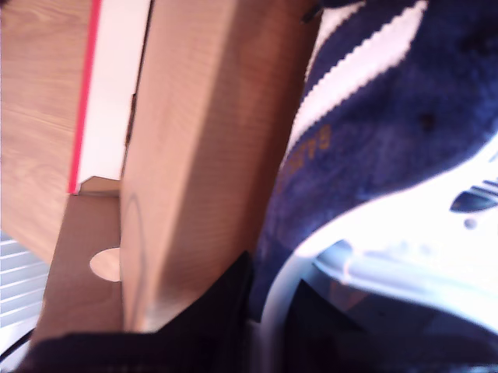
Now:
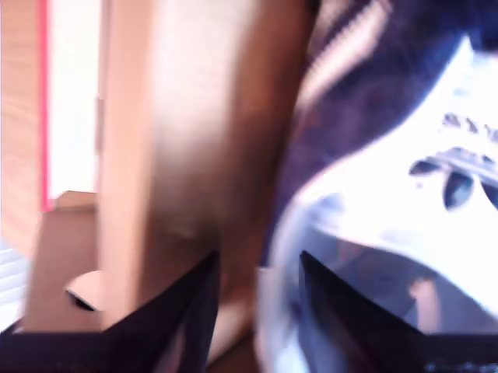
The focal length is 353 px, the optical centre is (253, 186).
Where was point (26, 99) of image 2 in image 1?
[65, 117]
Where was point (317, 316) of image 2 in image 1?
on the gripper
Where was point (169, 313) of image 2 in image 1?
on the gripper
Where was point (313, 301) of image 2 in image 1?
on the gripper
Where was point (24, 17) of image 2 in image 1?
[69, 44]
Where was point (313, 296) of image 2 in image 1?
on the gripper
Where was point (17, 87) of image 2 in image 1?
[57, 106]
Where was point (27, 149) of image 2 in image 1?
[62, 163]
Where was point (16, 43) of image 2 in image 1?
[59, 67]
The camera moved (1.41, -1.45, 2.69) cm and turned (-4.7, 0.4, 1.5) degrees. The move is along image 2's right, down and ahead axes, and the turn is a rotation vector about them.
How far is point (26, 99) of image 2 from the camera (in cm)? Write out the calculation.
Match in image 1: (65, 117)
Lens distortion: small
Corrected for the turn = (65, 117) rotated by (4.7, -0.4, -1.5) degrees = (56, 91)
Parallax in x = 56 - 26 = 30 px
Pixels from centre = 56 - 253 = -197 px
Depth = (focal length · move right - pixels from centre · move ahead) / parallax = (353 · 1.41 - (-197) · 2.69) / 30 = (497.73 - (-529.93)) / 30 = 1027.66 / 30 = 34.3 cm
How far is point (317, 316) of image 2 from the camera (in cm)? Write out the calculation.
Match in image 1: it moves with the camera, so can't triangulate
Depth ≈ 10.5 cm
